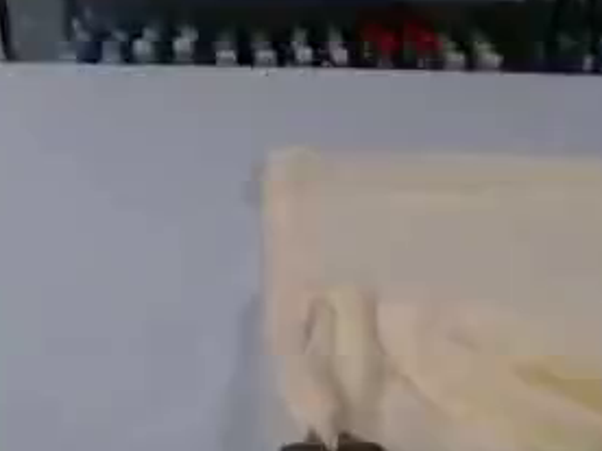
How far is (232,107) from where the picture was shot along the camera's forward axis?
21.35 inches

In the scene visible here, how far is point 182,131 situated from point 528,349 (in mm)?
293

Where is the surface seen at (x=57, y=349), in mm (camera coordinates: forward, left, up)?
(296, 102, -52)

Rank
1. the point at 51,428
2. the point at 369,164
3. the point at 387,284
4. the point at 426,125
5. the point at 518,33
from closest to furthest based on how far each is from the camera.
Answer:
the point at 51,428 < the point at 387,284 < the point at 369,164 < the point at 426,125 < the point at 518,33

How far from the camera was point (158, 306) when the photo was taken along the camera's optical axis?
0.324m

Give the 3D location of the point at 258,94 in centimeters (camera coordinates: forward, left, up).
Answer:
(56.6, 3.3, 10.0)

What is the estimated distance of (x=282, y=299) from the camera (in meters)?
0.323

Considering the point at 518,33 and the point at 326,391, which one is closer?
the point at 326,391

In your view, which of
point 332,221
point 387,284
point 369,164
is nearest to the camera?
point 387,284

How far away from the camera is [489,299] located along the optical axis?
1.089 feet

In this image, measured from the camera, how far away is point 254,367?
29.1 centimetres

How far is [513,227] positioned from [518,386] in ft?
0.464

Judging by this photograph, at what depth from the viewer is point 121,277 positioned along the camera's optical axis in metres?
0.343

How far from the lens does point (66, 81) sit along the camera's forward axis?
58.0cm

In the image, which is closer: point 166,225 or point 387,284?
point 387,284

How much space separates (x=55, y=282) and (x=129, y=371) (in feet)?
0.256

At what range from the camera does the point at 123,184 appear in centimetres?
42.9

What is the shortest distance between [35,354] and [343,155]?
242 mm

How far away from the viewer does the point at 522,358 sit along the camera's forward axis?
0.934 ft

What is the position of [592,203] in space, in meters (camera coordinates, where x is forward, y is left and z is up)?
(0.421, -0.168, 0.012)

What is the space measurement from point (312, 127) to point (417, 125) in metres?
0.076

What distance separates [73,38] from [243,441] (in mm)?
1347
